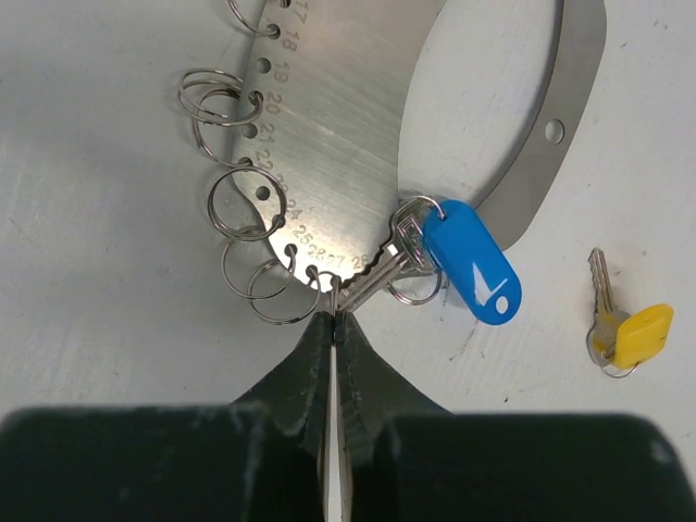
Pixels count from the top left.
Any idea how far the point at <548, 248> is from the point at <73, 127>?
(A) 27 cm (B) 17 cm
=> B
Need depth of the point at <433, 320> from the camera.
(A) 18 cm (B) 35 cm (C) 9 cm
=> A
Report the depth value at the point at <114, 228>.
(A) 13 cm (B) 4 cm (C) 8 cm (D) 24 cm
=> A
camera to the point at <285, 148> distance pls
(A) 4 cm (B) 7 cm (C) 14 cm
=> C
